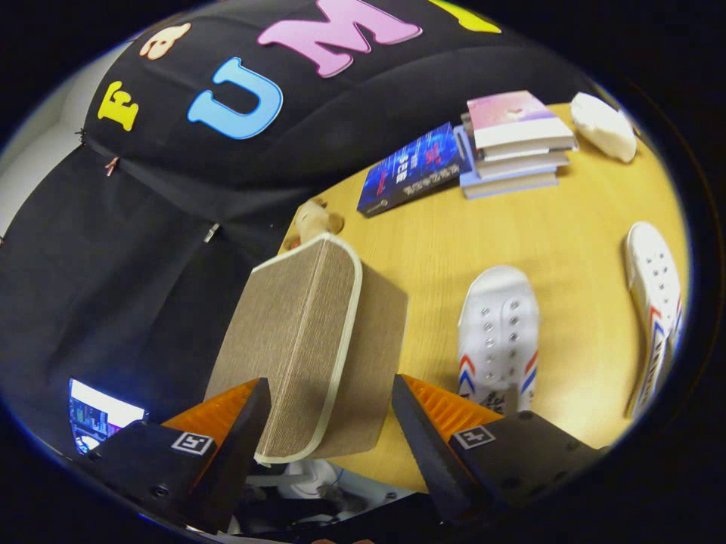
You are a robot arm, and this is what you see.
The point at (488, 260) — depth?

31cm.

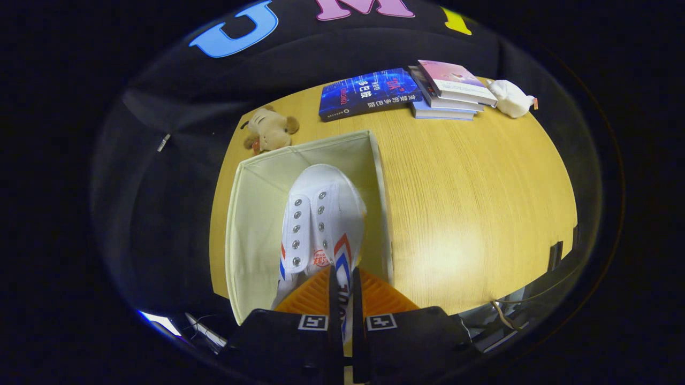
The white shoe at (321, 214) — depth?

16cm.

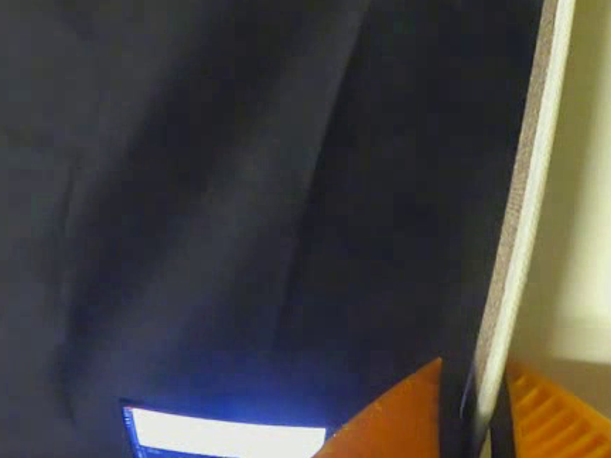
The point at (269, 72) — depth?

70cm.

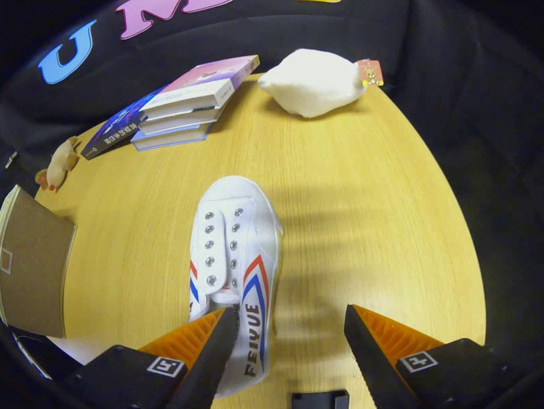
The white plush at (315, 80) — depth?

28cm.

